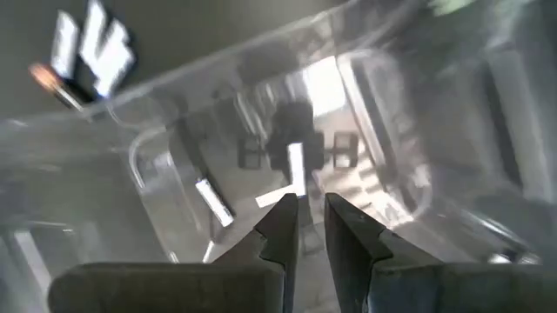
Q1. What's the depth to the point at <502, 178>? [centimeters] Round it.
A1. Looks like 23 cm.

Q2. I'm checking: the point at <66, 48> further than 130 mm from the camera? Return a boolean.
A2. true

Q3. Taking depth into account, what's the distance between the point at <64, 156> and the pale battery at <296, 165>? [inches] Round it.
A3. About 8 in, straight-line.

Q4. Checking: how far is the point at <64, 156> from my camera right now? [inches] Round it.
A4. Roughly 9 in.

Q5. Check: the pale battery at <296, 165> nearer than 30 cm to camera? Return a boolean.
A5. true

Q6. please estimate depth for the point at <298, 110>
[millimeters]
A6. About 225 mm from the camera.

